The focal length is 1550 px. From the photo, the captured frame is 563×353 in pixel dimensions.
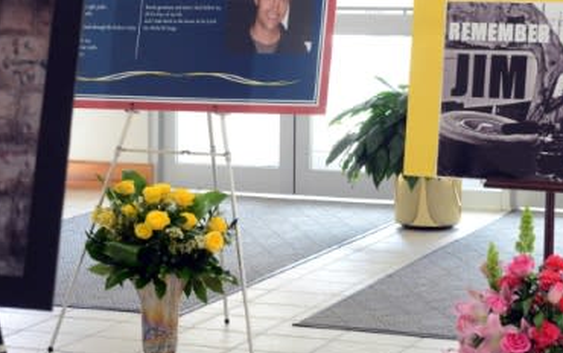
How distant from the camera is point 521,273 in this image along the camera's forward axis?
470 cm

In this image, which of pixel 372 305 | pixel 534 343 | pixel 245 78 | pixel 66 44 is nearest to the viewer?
pixel 66 44

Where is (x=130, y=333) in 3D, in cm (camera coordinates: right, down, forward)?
(-59, 61, 602)

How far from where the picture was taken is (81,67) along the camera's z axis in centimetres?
582

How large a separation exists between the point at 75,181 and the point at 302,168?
60.7 inches

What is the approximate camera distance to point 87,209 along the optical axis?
9447 mm

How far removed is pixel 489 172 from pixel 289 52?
2.86ft

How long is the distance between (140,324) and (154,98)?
0.98 metres

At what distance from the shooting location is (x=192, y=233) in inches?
211

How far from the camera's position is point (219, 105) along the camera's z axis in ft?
18.2

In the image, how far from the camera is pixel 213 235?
5270 millimetres

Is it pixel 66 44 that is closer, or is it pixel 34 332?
pixel 66 44

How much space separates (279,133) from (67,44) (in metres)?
7.04

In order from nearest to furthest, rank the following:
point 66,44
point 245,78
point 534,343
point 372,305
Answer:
point 66,44
point 534,343
point 245,78
point 372,305

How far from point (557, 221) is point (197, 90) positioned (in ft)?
13.2

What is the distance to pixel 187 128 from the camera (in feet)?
33.8

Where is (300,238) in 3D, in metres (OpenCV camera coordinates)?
(0.10, 0.33, 8.44)

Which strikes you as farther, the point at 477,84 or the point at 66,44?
the point at 477,84

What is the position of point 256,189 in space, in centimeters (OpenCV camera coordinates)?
(-17, 8, 1022)

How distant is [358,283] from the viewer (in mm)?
7128

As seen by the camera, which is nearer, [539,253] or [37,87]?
[37,87]

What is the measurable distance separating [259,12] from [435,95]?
0.79m

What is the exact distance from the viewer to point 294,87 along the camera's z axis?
18.0 feet
